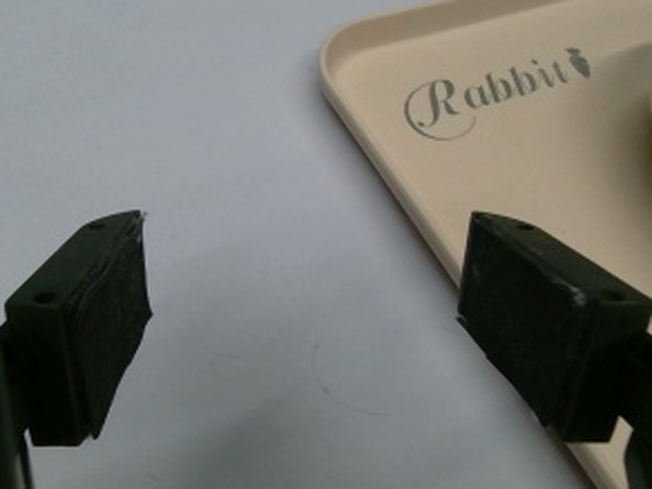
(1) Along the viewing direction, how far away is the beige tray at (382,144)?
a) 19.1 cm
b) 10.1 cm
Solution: a
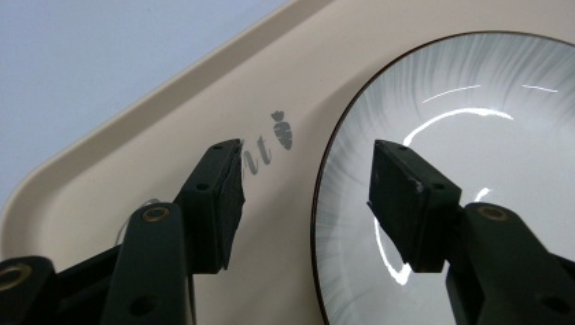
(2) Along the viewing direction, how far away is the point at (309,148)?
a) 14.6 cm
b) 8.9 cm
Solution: a
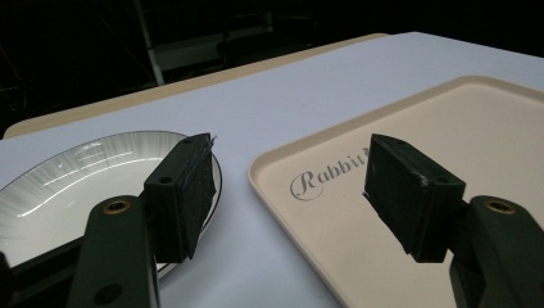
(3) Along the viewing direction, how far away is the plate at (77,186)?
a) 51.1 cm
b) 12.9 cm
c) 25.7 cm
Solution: c
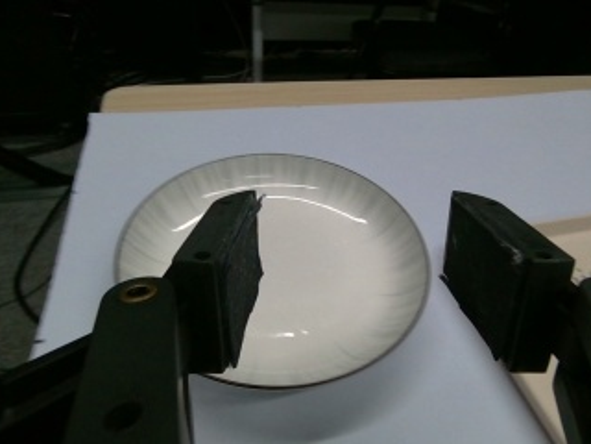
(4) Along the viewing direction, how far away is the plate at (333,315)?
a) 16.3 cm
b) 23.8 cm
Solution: b
